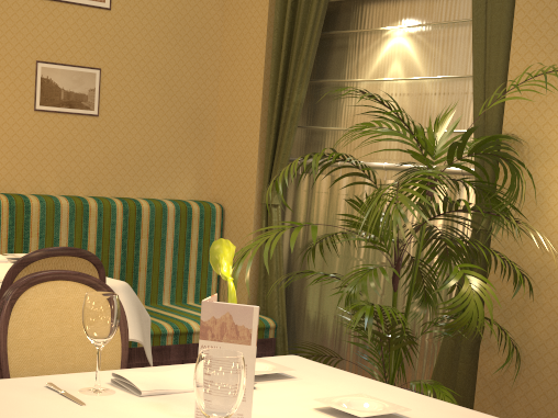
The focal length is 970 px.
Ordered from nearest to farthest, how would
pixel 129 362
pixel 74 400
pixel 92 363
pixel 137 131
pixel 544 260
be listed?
1. pixel 74 400
2. pixel 92 363
3. pixel 544 260
4. pixel 129 362
5. pixel 137 131

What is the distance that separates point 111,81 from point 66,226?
3.22ft

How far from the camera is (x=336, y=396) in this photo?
2.24 m

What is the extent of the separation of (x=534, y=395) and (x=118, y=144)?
298 cm

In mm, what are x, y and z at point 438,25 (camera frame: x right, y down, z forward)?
(861, -990, 5466)

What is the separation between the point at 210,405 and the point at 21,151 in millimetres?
4437

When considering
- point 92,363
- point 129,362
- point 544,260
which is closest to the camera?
point 92,363

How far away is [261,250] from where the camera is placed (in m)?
6.24

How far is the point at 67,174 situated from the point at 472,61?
2498mm

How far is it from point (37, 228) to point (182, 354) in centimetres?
113

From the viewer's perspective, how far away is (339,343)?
589 cm

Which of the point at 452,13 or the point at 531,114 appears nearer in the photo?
the point at 531,114

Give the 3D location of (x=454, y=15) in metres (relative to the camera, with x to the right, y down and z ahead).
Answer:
(0.93, -1.03, 5.38)

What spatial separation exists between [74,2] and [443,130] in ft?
8.67

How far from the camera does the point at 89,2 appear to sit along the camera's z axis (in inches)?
234

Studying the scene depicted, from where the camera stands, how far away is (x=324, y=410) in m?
2.19

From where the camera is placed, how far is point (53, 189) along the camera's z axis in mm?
5883

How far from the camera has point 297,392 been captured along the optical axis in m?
2.35

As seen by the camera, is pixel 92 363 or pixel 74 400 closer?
pixel 74 400

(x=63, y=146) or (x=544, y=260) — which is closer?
(x=544, y=260)

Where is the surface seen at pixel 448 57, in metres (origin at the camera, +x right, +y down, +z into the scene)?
(0.91, -0.81, 5.40)

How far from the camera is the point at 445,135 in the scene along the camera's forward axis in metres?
4.32

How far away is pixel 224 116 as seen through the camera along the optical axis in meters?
6.56
